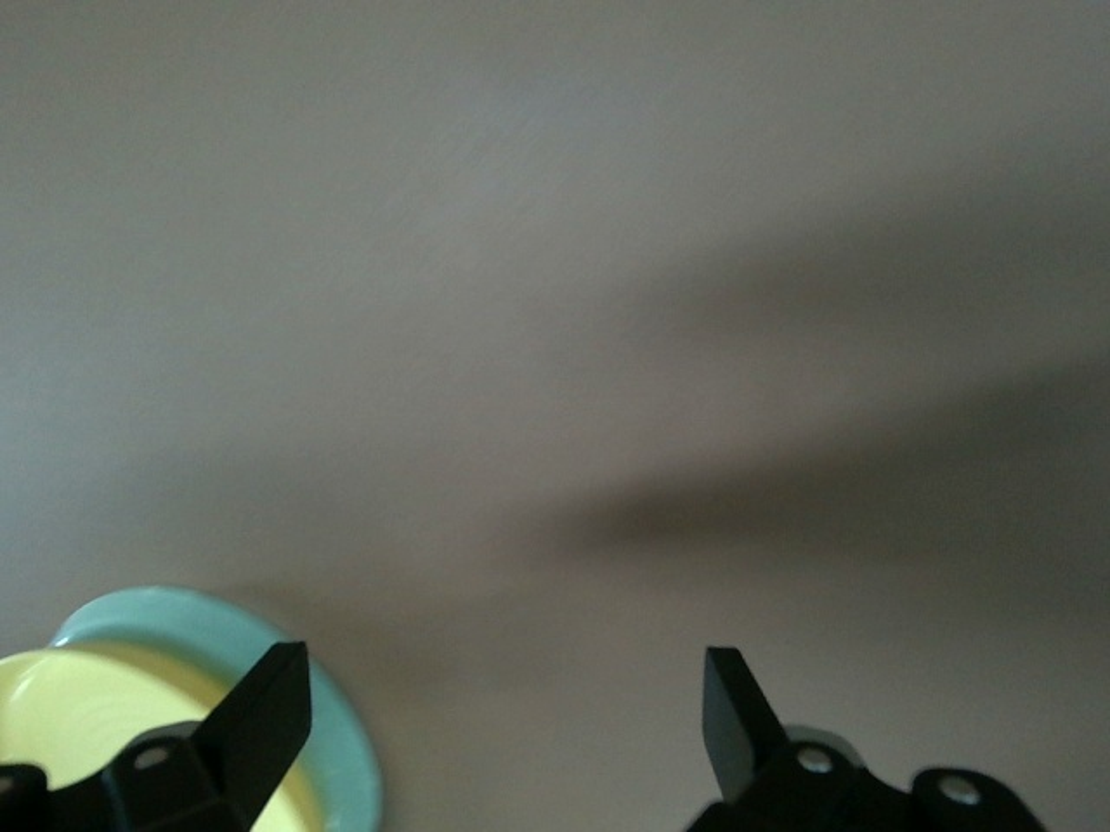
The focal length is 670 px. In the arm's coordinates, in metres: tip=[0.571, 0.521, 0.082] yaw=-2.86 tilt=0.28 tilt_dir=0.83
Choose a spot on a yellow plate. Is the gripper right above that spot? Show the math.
Yellow plate: at (75, 706)
Spot straight below the gripper: (583, 525)
Gap right in the image ≈ -0.209 m
Gap up in the image ≈ -0.086 m
Image right, in the arm's axes = (cos(yaw), sin(yaw)) = (cos(-2.86), sin(-2.86)) = (-0.961, -0.278)
Image up, in the arm's axes = (-sin(yaw), cos(yaw)) = (0.278, -0.961)
Move = gap right × image right + gap up × image up = -0.209 × (-0.961, -0.278) + (-0.086) × (0.278, -0.961) = (0.177, 0.141) m
Target = tip + move = (0.571, 0.521) + (0.177, 0.141) = (0.748, 0.662) m
Length of the move = √(0.177² + 0.141²) = 0.226 m
Lined up (within 0.02 m)? 0.226 ≥ 0.02, so no
